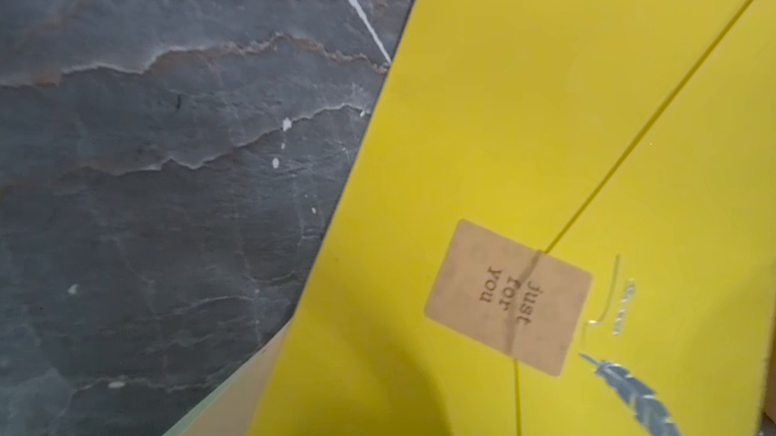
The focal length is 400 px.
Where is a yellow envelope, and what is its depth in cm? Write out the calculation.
Pixel: (593, 109)
Opposite edges: (325, 238), (772, 322)
Size in the image = √((772 − 325)² + (322 − 238)²) = 455 px
Physical size ≈ 12.9 cm
Distance = focal length × physical size / size in the image = 400 × 12.9 / 455 = 11.3 cm
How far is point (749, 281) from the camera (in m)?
0.114
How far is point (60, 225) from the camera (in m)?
0.085
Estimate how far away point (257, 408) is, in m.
0.106
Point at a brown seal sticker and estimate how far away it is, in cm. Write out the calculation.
Pixel: (509, 295)
Opposite edges: (440, 269), (577, 326)
Size in the image = √((577 − 440)² + (326 − 269)²) = 148 px
Physical size ≈ 4.1 cm
Distance = focal length × physical size / size in the image = 400 × 4.1 / 148 = 11.1 cm
